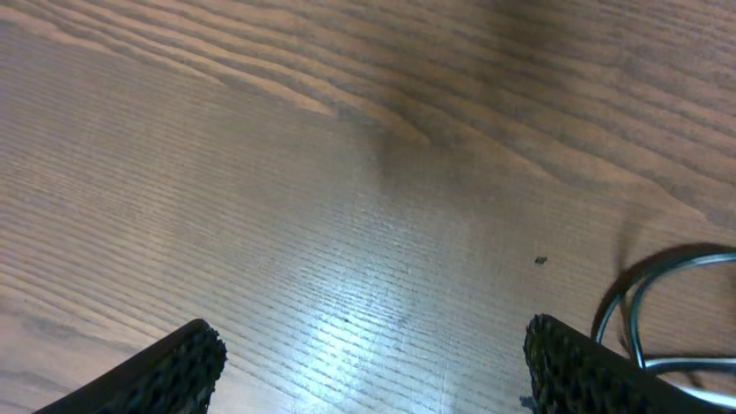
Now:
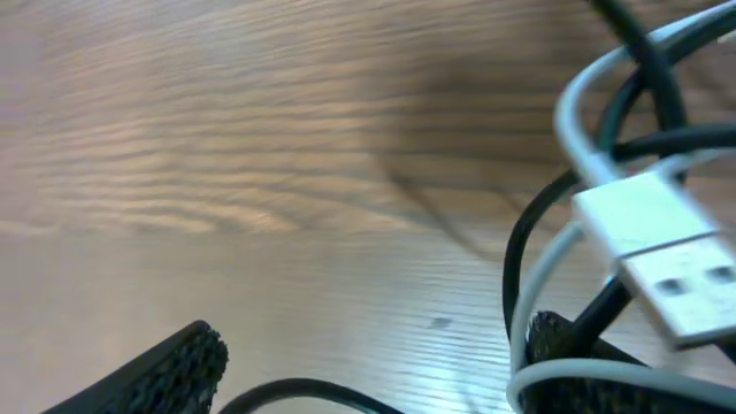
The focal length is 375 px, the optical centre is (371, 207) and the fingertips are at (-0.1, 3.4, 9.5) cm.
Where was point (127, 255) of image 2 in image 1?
[205, 109]
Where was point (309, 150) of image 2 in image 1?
[469, 74]
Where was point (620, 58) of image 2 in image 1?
out of view
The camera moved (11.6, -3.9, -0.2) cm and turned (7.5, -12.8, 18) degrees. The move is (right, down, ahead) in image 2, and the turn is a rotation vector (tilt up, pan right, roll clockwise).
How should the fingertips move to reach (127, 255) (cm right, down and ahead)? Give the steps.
In image 1: (205, 109)
Lens distortion: small
With the camera's turn undone = (205, 109) rotated by (-7.5, 12.8, -18) degrees = (286, 203)
Parallax in x = 286 - 127 = 159 px
Pixels from centre = 286 - 371 = -85 px
Depth = (focal length × move right - pixels from centre × move ahead) / parallax = (375 × 11.6 - (-85) × (-0.2)) / 159 = (4350 - 17) / 159 = 4333 / 159 = 27.3 cm
Right of the camera ≈ -18.0 cm
Down from the camera ≈ 3.5 cm
From the fingertips = (right, down, depth) - fingertips = (-18.0, 3.5, 27.3) - (-0.1, 3.4, 9.5) = (-17.9, 0.1, 17.8) cm
Would the fingertips close on that exact spot? no
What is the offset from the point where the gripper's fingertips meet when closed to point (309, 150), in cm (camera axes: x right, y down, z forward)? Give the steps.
In image 1: (469, 74)
Lens distortion: small
With the camera's turn undone = (469, 74) rotated by (-7.5, 12.8, -18) degrees = (516, 82)
Parallax in x = 516 - 309 = 207 px
Pixels from centre = 516 - 371 = 145 px
Depth = (focal length × move right - pixels from centre × move ahead) / parallax = (375 × 11.6 - 145 × (-0.2)) / 207 = (4350 - (-29)) / 207 = 4379 / 207 = 21.2 cm
Right of the camera = (x - centre x) × depth / focal length = (309 - 371) × 21.2 / 375 = -3.5 cm
Down from the camera = (y - centre y) × depth / focal length = (150 - 207) × 21.2 / 375 = -3.2 cm
From the fingertips = (right, down, depth) - fingertips = (-3.5, -3.2, 21.2) - (-0.1, 3.4, 9.5) = (-3.4, -6.6, 11.7) cm
Would the fingertips close on that exact spot? no
